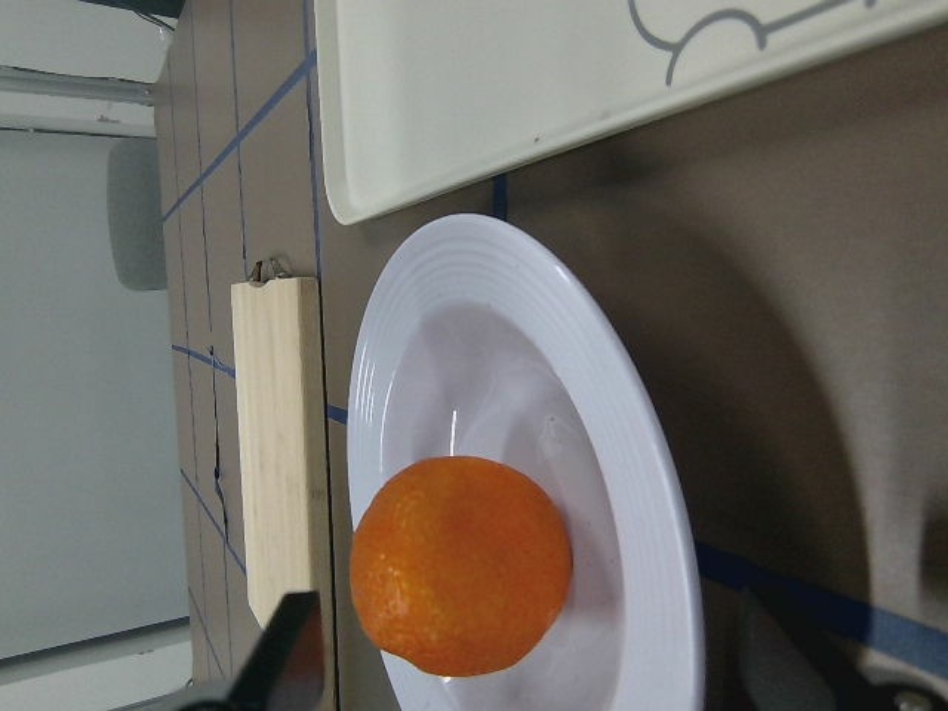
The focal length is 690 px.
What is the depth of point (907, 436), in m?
0.14
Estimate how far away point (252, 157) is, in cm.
62.9
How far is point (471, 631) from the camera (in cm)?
20.1
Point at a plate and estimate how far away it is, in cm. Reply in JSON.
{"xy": [489, 356], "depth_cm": 25.7}
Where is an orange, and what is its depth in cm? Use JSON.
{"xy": [462, 563], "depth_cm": 20.3}
